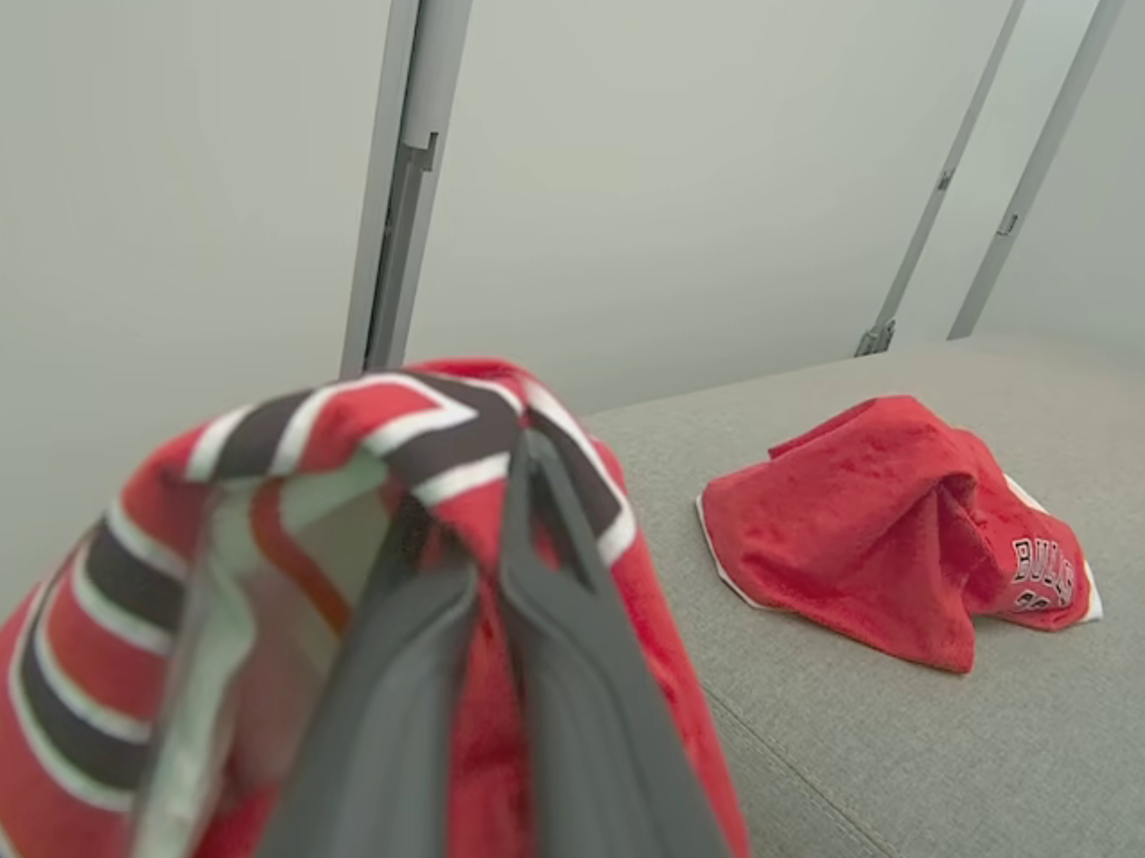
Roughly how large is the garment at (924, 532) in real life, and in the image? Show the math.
True size ≈ 16.8 cm
Edges: (753, 603), (1024, 492)
Size in pixels = √((1024 − 753)² + (603 − 492)²) = 293 px
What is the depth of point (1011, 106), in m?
1.309
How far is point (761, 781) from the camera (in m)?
0.407
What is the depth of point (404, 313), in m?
0.813
